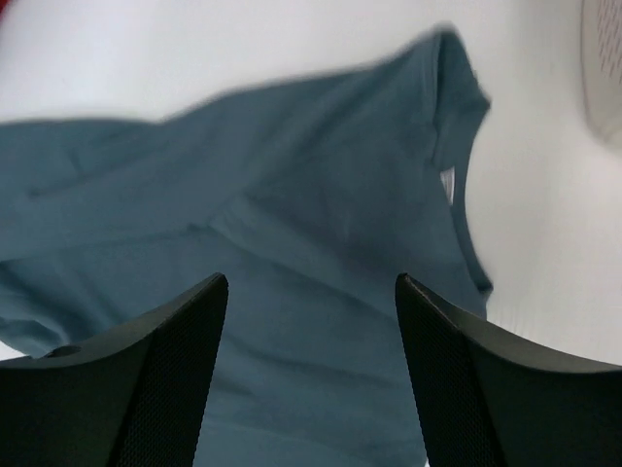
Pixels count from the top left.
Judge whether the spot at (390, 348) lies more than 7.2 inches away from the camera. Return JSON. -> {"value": true}
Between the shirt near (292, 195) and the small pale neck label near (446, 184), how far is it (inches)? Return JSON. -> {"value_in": 5.1}
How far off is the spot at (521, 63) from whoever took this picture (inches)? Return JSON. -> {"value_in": 12.3}
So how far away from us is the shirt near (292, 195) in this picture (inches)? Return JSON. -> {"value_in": 13.1}
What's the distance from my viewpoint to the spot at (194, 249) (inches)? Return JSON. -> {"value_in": 14.1}
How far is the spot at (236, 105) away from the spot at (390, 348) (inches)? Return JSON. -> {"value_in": 10.1}
